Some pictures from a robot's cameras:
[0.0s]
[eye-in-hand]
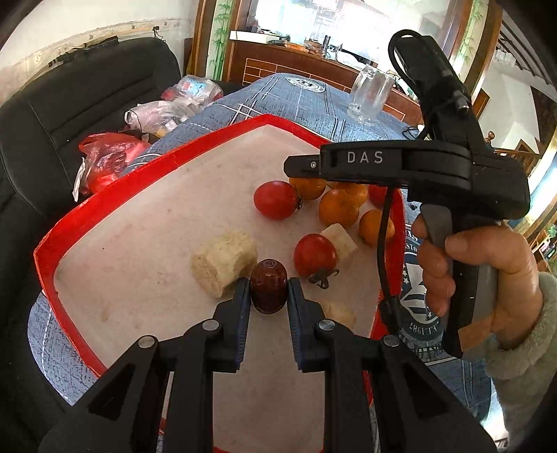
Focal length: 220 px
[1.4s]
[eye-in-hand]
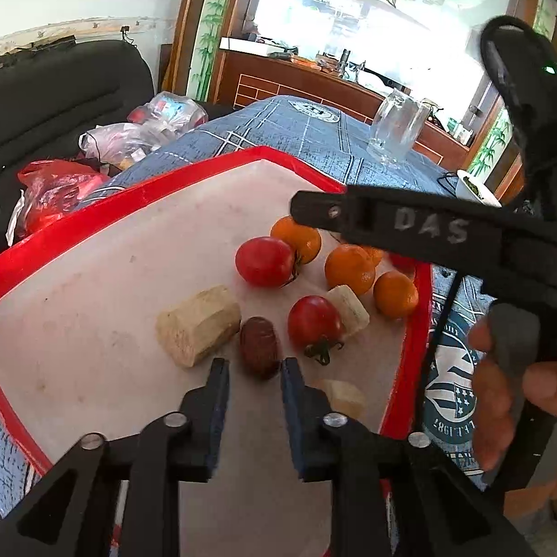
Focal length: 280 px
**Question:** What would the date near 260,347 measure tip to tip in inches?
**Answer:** 1.2

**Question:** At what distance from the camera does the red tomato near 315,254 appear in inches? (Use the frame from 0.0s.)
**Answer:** 5.2

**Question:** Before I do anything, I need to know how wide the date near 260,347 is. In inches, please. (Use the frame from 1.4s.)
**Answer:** 0.8

